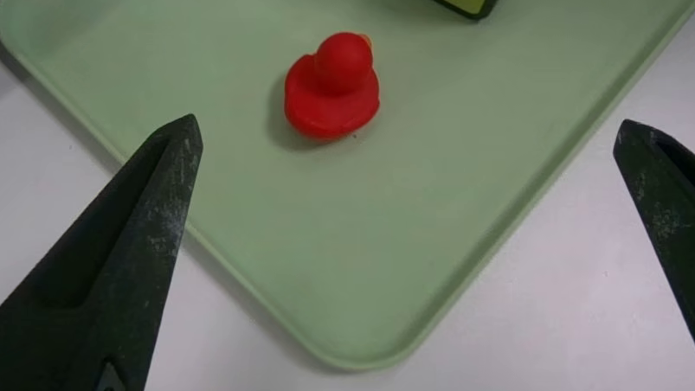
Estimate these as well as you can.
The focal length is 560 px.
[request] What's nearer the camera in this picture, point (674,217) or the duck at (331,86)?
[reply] Looks like point (674,217).
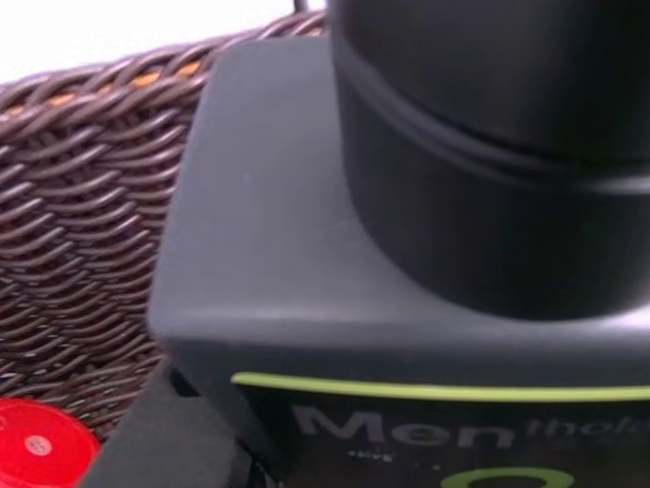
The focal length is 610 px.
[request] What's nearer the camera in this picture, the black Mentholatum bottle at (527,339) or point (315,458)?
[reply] Looks like the black Mentholatum bottle at (527,339).
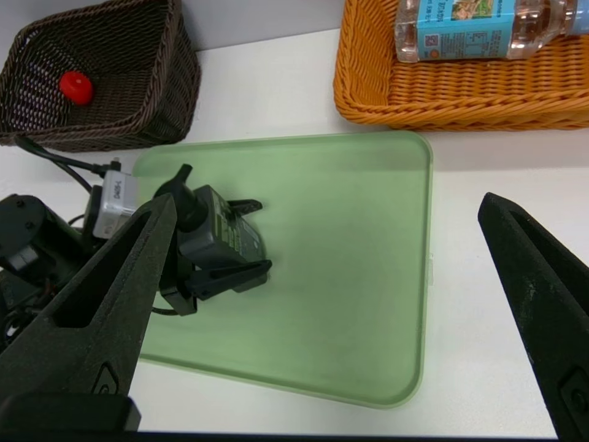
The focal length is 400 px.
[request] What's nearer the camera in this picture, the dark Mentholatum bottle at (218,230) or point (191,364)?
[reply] Looks like the dark Mentholatum bottle at (218,230).
